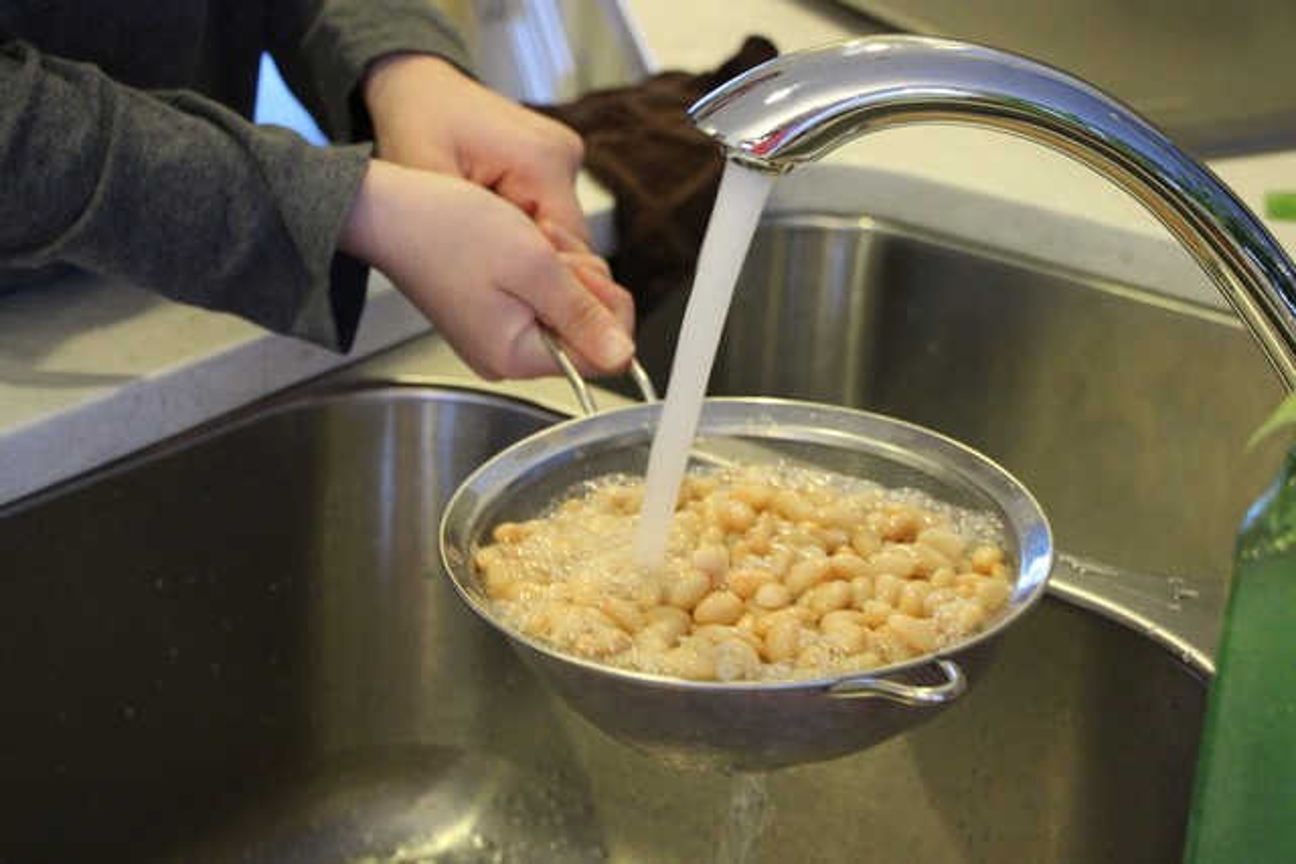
Let me know the length of the colander handle seen at (906, 690). Give it in millimeters. Use a full sentence.
Measured along its longest side, the colander handle seen at (906, 690) is about 42 mm.

What's the span of the pile of white beans along its longest direction? Give it in millimeters. Use a full sentence.
Based on the photo, the length of the pile of white beans is estimated at 178 mm.

Distance of the metal colander from the lens? Give it in millimeters. Use a full sentence.
The metal colander appears at a camera distance of 783 mm.

The pile of white beans and the brown cloth: which of them is farther from the lens? Use a full sentence.
Seen from the camera, of the pile of white beans and the brown cloth the further one is the brown cloth.

distance camera the colander handle seen at (906, 690)
Give it in millimeters. Use a full sentence.
Along the camera's viewing axis, the colander handle seen at (906, 690) is 769 mm out.

